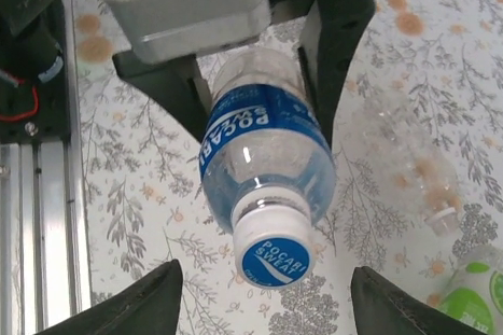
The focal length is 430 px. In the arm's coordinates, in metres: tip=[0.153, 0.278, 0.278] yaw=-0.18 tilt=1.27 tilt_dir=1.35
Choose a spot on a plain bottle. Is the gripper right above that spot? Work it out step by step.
Plain bottle: pixel (408, 168)
Where the gripper would land: (265, 276)
Offset right in the picture: about 0.193 m
Offset up in the picture: about 0.205 m
Picture right, in the arm's axes = (cos(yaw), sin(yaw)) = (cos(-0.18), sin(-0.18)) = (0.984, -0.179)
Picture up, in the arm's axes = (-sin(yaw), cos(yaw)) = (0.179, 0.984)
Move = offset right * picture right + offset up * picture up = 0.193 * (0.984, -0.179) + 0.205 * (0.179, 0.984) = (0.227, 0.167) m
Goal = tip + move = (0.153, 0.278) + (0.227, 0.167) = (0.380, 0.445) m
Length of the move = sqrt(0.227^2 + 0.167^2) = 0.282 m
Lined up (within 0.02 m)? 0.282 >= 0.02, so no
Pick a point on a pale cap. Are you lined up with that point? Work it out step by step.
Pale cap: pixel (445, 219)
Where the gripper would land: (265, 276)
Offset right in the picture: about 0.206 m
Offset up in the picture: about 0.127 m
Picture right, in the arm's axes = (cos(yaw), sin(yaw)) = (cos(-0.18), sin(-0.18)) = (0.984, -0.179)
Picture up, in the arm's axes = (-sin(yaw), cos(yaw)) = (0.179, 0.984)
Move = offset right * picture right + offset up * picture up = 0.206 * (0.984, -0.179) + 0.127 * (0.179, 0.984) = (0.225, 0.088) m
Goal = tip + move = (0.153, 0.278) + (0.225, 0.088) = (0.378, 0.366) m
Length of the move = sqrt(0.225^2 + 0.088^2) = 0.242 m
Lined up (within 0.02 m)? 0.242 >= 0.02, so no
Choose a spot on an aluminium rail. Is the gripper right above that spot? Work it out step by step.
Aluminium rail: pixel (22, 179)
Where the gripper would land: (265, 276)
Offset right in the picture: about -0.220 m
Offset up in the picture: about 0.161 m
Picture right, in the arm's axes = (cos(yaw), sin(yaw)) = (cos(-0.18), sin(-0.18)) = (0.984, -0.179)
Picture up, in the arm's axes = (-sin(yaw), cos(yaw)) = (0.179, 0.984)
Move = offset right * picture right + offset up * picture up = -0.220 * (0.984, -0.179) + 0.161 * (0.179, 0.984) = (-0.188, 0.198) m
Goal = tip + move = (0.153, 0.278) + (-0.188, 0.198) = (-0.035, 0.476) m
Length of the move = sqrt((-0.188)^2 + 0.198^2) = 0.273 m
Lined up (within 0.02 m)? 0.273 >= 0.02, so no
